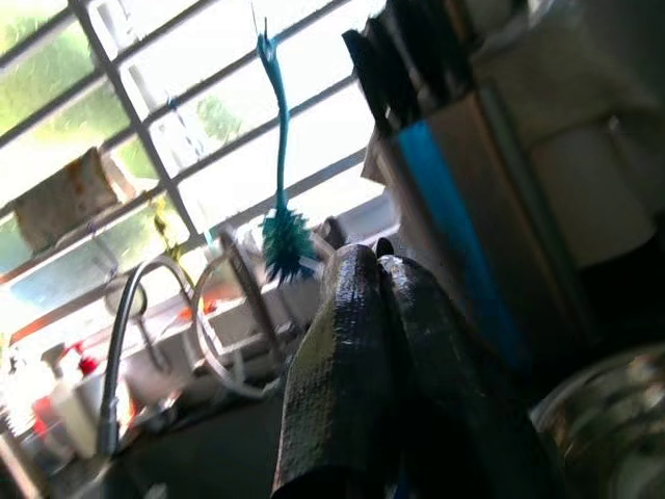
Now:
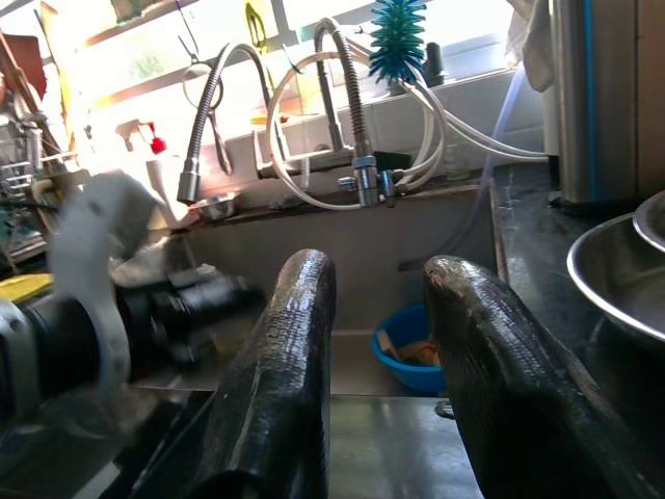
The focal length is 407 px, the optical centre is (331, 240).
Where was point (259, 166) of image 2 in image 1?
[192, 366]
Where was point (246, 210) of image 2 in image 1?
[191, 409]
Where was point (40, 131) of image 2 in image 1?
out of view
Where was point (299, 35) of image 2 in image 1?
[208, 236]
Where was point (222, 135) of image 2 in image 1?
[153, 337]
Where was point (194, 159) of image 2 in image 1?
[115, 400]
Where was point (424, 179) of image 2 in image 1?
hidden
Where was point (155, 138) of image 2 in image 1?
[83, 360]
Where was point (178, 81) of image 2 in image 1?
[100, 297]
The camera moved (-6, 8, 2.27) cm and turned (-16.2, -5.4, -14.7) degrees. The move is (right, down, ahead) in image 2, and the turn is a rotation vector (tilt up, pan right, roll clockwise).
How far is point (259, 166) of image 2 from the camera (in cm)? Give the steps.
Match in image 1: (192, 366)
Lens distortion: small
Without the rotation = (192, 366) rotated by (16.2, 5.4, 14.7) degrees = (226, 215)
Disparity in y = 215 − 166 = 49 px
Pixels from centre = 215 − 240 = -25 px
Depth = (focal length × move down − pixels from centre × move ahead) ÷ disparity = (407 × 8 − (-25) × 2.27) ÷ 49 = (3256 − (-56.75)) ÷ 49 = 3312.75 ÷ 49 = 67.6 cm
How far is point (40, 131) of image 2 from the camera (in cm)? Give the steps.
Match in image 1: out of view, so can't triangulate
Depth ≈ 73.7 cm
